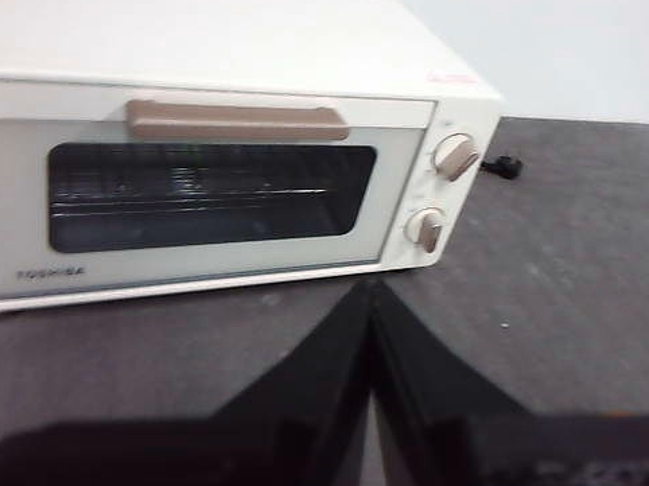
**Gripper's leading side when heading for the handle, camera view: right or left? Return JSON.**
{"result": "left"}

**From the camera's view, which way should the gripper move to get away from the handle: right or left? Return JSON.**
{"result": "right"}

